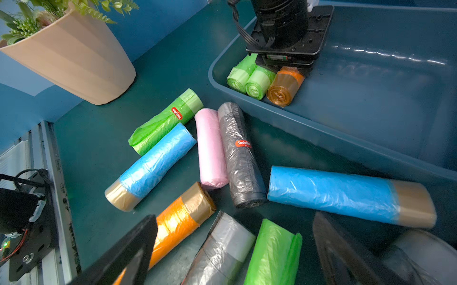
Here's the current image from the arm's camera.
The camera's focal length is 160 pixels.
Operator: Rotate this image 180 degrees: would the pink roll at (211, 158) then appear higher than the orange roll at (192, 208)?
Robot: no
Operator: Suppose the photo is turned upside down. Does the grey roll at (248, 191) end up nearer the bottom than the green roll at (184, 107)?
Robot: no
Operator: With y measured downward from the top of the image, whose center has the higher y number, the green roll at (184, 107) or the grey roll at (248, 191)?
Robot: the grey roll
